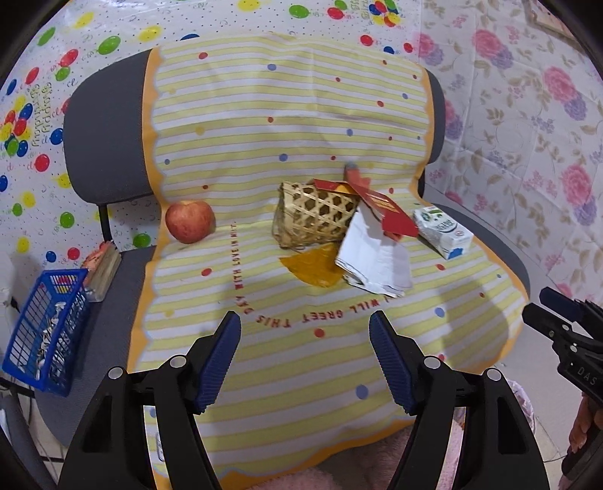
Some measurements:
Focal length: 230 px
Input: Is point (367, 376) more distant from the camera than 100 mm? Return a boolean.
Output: True
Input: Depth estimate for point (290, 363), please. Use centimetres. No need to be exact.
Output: 19 cm
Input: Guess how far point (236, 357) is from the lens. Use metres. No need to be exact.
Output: 0.19 m
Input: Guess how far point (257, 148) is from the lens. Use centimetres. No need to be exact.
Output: 34 cm
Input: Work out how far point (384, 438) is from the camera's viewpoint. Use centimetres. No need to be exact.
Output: 15 cm
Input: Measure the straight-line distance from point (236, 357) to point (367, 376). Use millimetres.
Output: 123 mm
